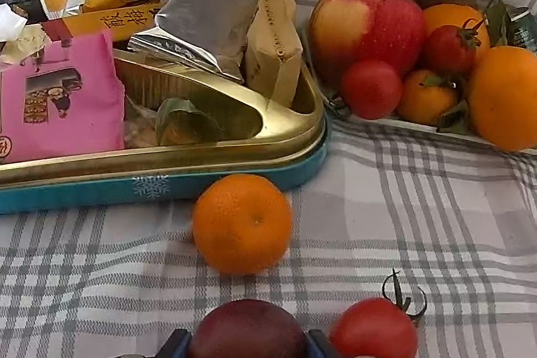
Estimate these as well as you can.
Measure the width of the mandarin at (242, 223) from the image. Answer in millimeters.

Probably around 42 mm.

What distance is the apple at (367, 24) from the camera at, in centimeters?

Estimated at 21.2 cm.

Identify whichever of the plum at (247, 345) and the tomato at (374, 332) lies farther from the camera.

The tomato is further away.

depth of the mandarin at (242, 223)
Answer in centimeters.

16.6 cm or so.

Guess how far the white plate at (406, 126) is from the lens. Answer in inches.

Close to 9.4 in.

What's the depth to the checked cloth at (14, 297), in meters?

Its depth is about 0.168 m.

